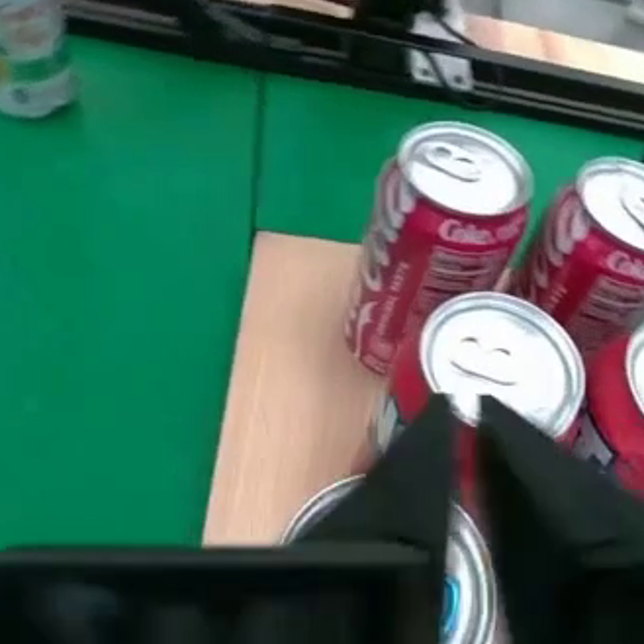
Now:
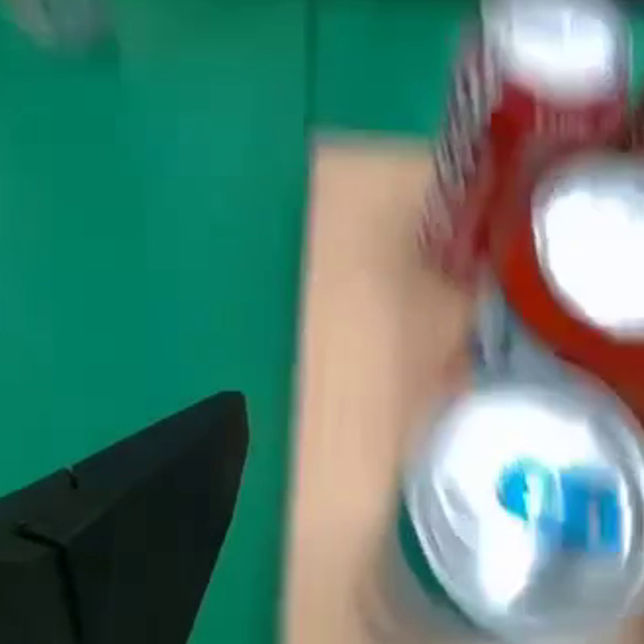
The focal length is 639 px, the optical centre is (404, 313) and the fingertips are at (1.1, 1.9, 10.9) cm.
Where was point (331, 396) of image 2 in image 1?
[246, 473]
